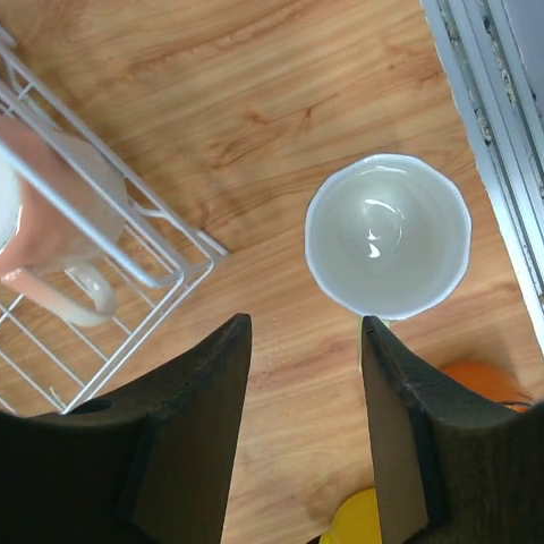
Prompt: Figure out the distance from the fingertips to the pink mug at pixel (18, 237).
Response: Approximately 0.155 meters.

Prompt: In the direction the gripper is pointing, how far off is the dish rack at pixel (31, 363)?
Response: Approximately 0.091 meters.

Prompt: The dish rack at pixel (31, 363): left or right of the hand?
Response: Left.

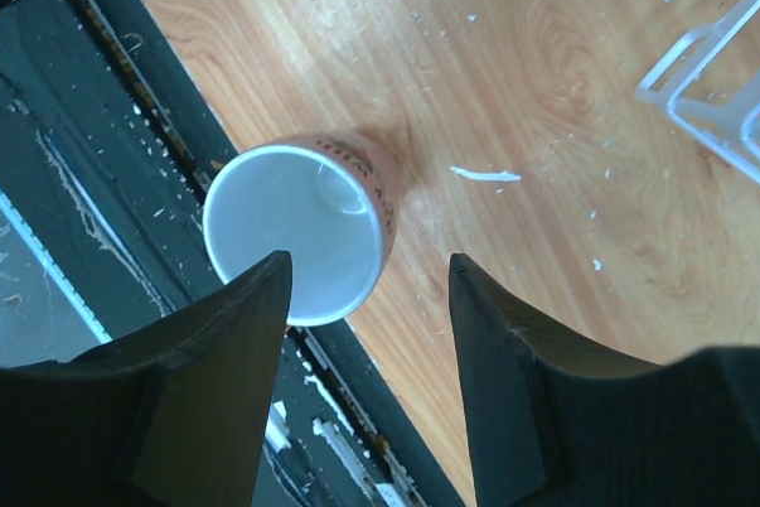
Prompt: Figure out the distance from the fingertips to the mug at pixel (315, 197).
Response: Approximately 0.093 meters.

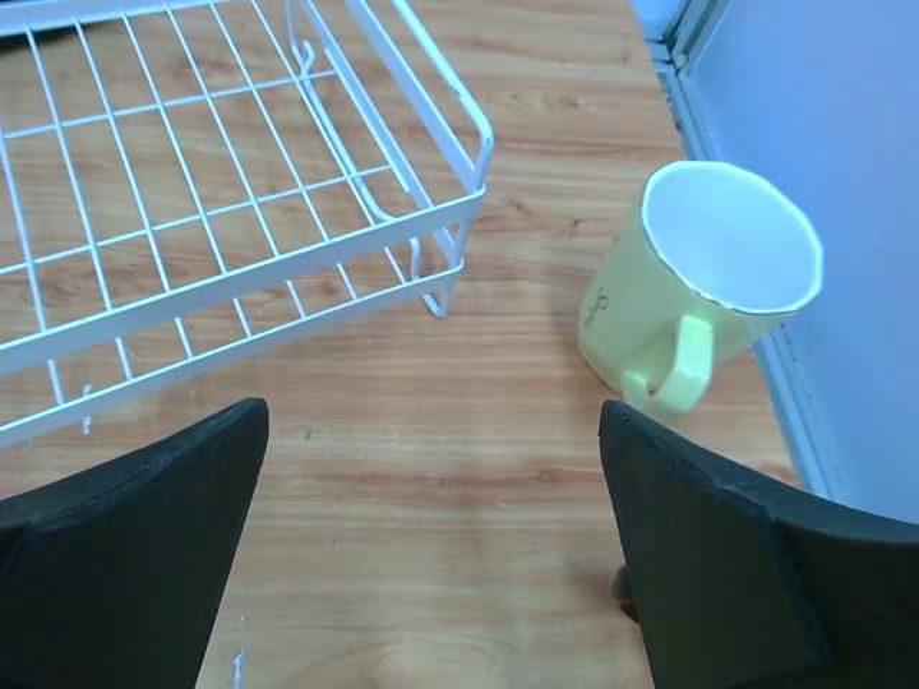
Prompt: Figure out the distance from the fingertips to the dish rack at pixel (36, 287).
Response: Approximately 0.235 meters.

